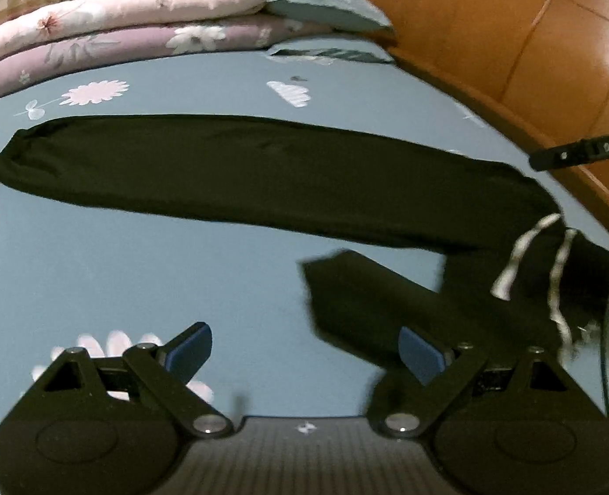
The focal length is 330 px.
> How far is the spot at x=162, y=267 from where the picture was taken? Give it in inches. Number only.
10.2
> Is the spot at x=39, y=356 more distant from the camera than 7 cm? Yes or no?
yes
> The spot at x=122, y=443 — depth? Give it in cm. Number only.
4.8
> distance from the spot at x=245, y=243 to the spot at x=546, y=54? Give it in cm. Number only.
81.2
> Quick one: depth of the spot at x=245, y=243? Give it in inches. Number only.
11.6
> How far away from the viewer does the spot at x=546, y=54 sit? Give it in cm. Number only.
51.5
